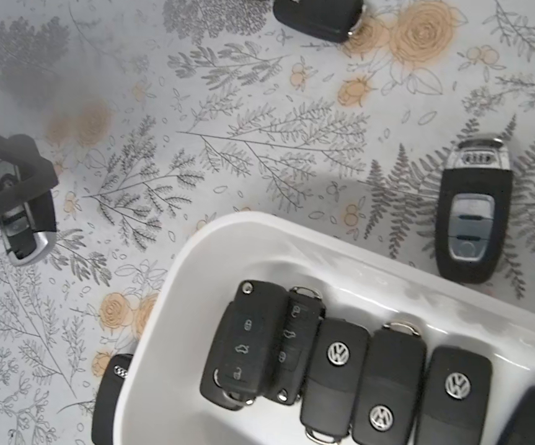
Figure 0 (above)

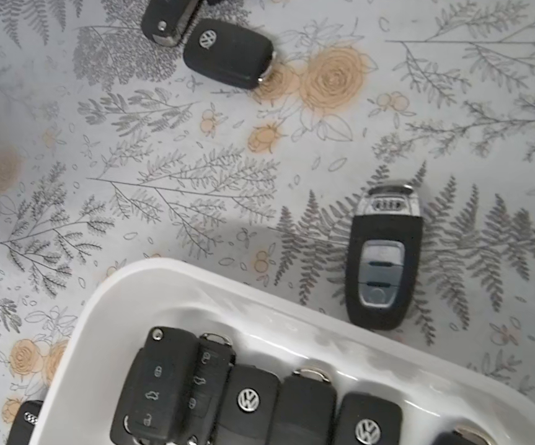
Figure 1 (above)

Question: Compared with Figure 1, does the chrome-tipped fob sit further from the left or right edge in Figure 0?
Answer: left

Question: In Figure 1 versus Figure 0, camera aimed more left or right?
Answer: right

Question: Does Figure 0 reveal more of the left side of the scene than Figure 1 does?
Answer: yes

